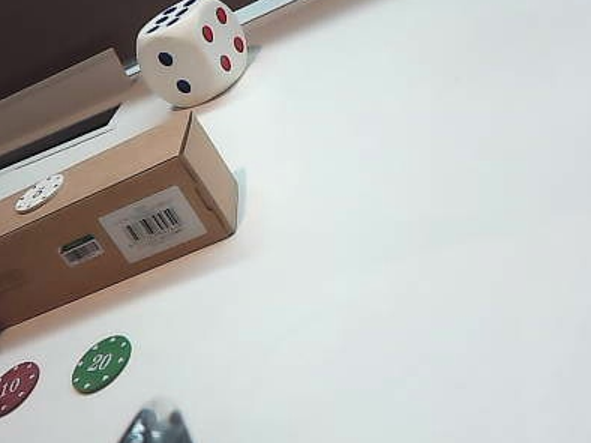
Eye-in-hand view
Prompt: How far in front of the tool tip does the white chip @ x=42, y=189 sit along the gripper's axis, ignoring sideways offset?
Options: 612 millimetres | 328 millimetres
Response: 328 millimetres

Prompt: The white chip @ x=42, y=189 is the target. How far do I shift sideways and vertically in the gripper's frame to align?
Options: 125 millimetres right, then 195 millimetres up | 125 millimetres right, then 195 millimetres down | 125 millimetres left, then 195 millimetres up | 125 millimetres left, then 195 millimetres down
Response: 125 millimetres left, then 195 millimetres down

